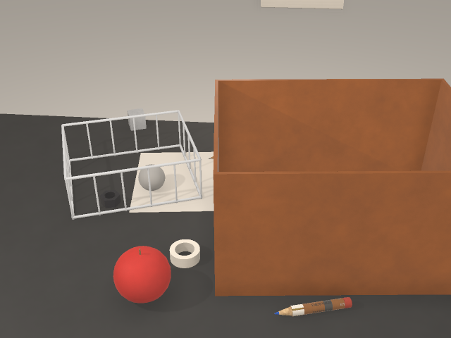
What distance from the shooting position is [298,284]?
32.39 inches

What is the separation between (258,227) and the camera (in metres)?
0.763

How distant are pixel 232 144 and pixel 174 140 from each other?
9.25 inches

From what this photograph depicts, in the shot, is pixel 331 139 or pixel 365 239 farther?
pixel 331 139

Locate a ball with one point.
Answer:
[154, 178]

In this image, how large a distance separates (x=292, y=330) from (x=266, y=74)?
2434mm

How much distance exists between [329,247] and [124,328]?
12.27 inches

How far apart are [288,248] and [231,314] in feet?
0.425

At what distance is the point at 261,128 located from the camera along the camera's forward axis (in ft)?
3.326

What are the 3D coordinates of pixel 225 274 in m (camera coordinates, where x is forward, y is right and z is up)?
(0.810, 0.001, -0.154)

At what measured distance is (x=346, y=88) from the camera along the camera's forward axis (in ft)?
3.188

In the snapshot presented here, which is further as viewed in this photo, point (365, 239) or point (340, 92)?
point (340, 92)

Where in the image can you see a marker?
(316, 307)

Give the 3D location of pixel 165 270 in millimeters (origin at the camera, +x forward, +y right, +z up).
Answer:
(799, -87, -146)

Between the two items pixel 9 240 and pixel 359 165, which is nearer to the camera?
pixel 9 240

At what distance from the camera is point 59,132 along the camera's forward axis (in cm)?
125.9

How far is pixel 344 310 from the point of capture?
811mm

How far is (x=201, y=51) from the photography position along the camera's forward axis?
339.9 cm

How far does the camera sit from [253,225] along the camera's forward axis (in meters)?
0.761
